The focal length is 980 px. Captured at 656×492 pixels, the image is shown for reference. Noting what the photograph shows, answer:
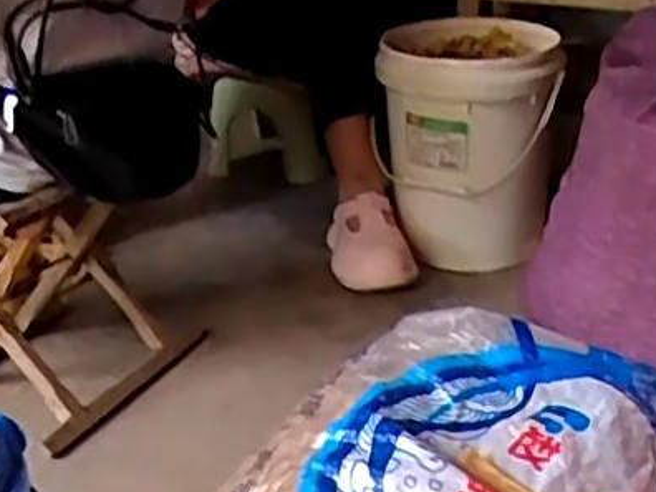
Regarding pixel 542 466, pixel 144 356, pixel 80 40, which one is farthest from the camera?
pixel 144 356

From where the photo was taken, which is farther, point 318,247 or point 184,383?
point 318,247

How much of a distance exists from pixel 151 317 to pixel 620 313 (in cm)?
63.2

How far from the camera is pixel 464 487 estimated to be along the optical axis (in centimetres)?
70.5

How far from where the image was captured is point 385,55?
57.31 inches

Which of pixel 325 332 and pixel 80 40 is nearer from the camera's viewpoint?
pixel 80 40

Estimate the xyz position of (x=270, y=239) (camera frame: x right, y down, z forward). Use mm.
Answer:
(-92, -10, 1649)

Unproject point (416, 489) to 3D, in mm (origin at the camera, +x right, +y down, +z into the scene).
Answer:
(65, 178, 712)

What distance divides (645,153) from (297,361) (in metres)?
0.548

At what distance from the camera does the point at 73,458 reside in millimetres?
1176

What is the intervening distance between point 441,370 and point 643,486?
0.194 meters

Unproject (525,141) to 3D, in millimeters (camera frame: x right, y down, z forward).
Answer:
(291, -154, 1429)

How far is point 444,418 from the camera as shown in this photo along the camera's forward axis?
0.794 m

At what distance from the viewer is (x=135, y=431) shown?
1209 mm

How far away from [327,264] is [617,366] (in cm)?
77.0

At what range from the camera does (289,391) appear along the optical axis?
125.6 centimetres

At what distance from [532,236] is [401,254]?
216 mm

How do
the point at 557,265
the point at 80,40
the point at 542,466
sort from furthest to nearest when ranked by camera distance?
the point at 557,265
the point at 80,40
the point at 542,466

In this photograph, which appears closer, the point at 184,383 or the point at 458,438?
the point at 458,438

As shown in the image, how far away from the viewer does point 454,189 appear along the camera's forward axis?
4.908ft

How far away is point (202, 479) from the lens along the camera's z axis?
112.7cm

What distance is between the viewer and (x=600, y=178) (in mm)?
1121

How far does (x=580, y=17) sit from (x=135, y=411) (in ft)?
3.154
